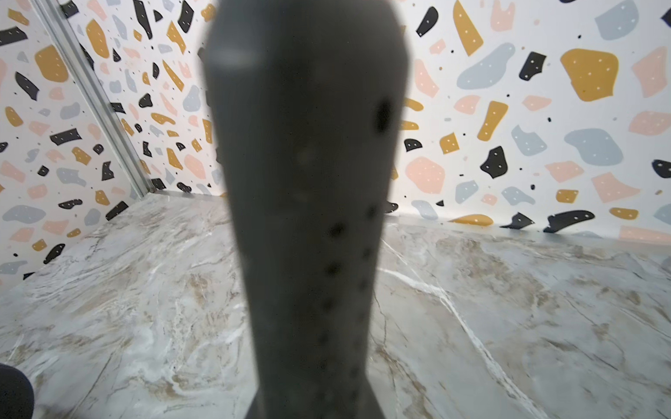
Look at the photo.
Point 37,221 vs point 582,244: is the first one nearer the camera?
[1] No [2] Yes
[1]
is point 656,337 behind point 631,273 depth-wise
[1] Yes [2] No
[2]
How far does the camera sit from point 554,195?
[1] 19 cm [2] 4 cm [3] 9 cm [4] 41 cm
[4]
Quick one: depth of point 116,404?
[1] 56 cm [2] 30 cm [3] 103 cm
[2]
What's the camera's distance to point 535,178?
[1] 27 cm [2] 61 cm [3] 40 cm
[3]
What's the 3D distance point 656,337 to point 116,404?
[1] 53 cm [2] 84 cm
[1]
